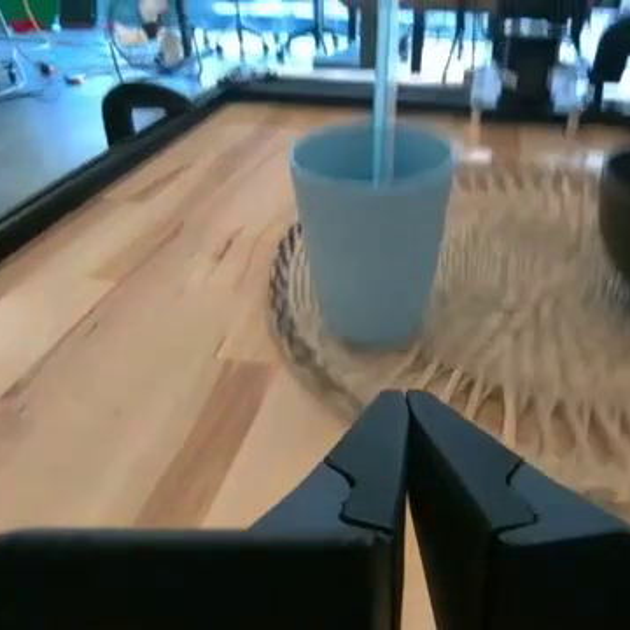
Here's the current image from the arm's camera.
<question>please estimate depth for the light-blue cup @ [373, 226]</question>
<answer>about 25 centimeters</answer>
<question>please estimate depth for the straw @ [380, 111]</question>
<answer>about 29 centimeters</answer>
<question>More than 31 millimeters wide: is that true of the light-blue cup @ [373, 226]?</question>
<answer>yes</answer>
